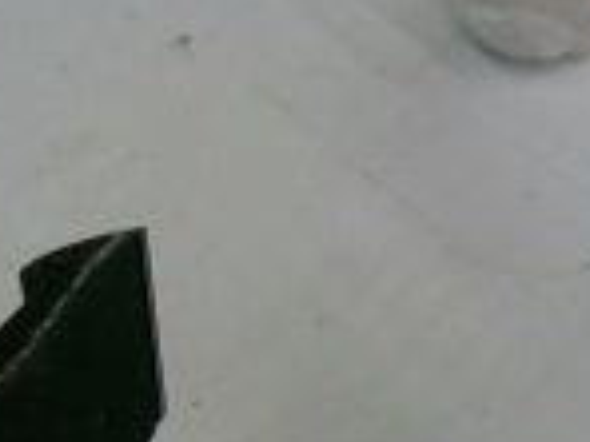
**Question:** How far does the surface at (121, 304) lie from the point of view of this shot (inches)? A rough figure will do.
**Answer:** 4 inches

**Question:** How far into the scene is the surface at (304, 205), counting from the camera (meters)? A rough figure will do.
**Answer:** 0.26 meters

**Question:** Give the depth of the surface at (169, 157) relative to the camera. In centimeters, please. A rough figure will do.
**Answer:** 28 centimeters

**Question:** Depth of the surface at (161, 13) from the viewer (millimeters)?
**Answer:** 325 millimeters

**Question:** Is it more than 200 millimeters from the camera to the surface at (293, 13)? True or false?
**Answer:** true

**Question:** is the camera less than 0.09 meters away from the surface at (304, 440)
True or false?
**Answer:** false

